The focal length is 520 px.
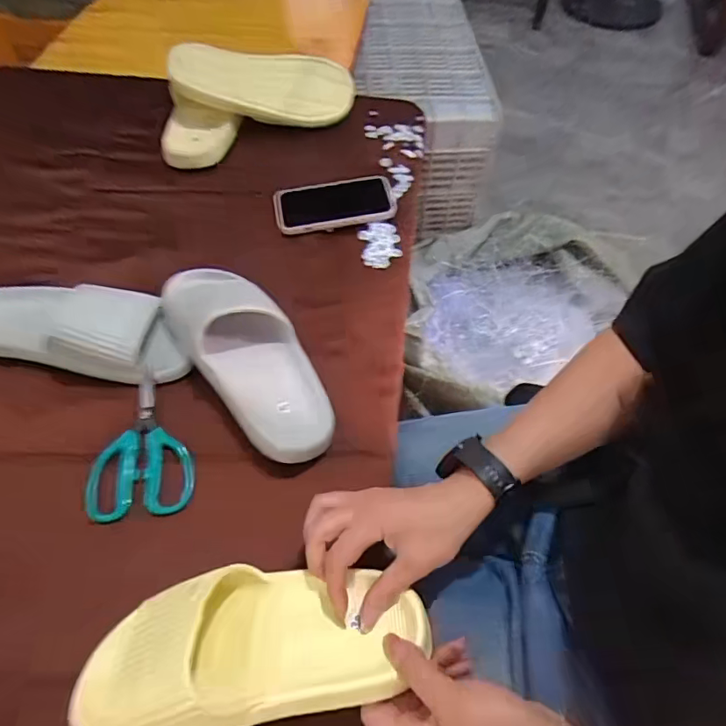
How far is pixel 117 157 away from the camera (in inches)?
29.10

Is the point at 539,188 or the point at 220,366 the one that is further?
the point at 539,188

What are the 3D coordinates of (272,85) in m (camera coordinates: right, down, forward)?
(-0.127, -0.391, 0.732)

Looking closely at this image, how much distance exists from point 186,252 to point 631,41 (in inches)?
75.33

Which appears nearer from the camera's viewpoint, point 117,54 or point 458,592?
point 458,592

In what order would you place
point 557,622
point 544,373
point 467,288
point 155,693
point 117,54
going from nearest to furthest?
point 155,693 < point 557,622 < point 544,373 < point 467,288 < point 117,54

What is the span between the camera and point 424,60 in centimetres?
113.7

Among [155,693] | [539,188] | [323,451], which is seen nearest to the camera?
[155,693]

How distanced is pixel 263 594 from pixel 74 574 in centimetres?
19.0

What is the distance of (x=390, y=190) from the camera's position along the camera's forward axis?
2.299 ft

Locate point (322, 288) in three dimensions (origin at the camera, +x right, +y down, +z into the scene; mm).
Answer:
(-47, -88, 606)

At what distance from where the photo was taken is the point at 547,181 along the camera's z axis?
5.517 ft

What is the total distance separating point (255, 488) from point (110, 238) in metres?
0.393

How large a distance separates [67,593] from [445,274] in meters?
0.791

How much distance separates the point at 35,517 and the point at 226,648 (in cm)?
24.6

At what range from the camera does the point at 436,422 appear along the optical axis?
539 millimetres

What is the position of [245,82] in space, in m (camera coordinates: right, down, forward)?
(-0.161, -0.385, 0.714)

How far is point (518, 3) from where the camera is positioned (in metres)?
2.217

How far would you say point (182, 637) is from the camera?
0.345m

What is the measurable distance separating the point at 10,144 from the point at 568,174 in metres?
1.556

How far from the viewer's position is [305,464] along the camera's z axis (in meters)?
0.486

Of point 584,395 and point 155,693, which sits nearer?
point 155,693

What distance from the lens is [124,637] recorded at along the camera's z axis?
366 millimetres
